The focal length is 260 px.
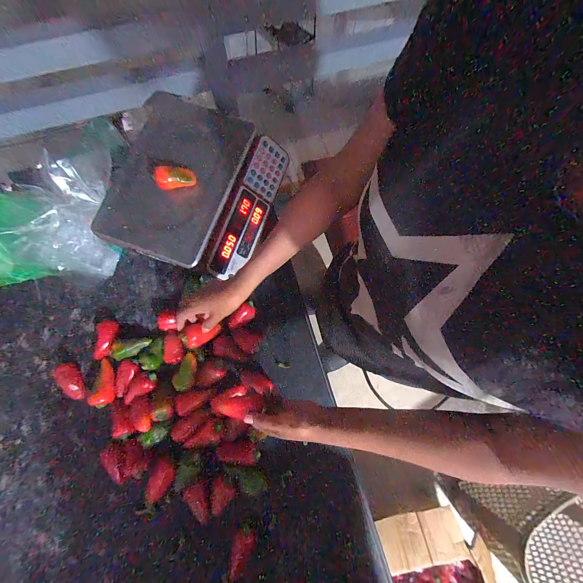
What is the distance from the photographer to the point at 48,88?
1.706 feet

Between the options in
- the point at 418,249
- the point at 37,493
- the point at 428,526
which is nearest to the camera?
the point at 418,249

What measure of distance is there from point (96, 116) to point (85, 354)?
1.764 ft

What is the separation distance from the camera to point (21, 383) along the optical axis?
55.0cm

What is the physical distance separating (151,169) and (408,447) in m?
0.648

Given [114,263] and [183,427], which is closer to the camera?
[183,427]

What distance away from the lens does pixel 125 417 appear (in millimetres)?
509

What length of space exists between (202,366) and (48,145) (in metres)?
0.573

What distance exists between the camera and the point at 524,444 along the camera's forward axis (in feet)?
0.979

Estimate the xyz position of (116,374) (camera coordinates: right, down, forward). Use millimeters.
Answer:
(-364, 173, 544)

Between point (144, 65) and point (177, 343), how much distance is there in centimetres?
56.4

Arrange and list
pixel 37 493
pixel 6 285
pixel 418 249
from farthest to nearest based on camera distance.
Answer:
pixel 6 285, pixel 37 493, pixel 418 249

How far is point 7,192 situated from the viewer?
1.808ft

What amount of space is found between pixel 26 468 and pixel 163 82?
0.845m

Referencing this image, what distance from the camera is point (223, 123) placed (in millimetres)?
552

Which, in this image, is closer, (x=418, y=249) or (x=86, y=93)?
(x=418, y=249)

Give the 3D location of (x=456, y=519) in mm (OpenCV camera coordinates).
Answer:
(583, 805, 923)

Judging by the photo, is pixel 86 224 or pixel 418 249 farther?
pixel 86 224

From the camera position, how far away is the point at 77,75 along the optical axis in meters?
0.507

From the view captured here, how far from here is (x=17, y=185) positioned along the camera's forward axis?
558 mm

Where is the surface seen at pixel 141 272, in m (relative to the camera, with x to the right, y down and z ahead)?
(-0.349, -0.045, 0.608)

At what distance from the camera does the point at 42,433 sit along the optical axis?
0.535 metres

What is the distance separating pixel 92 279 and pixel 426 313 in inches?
27.09
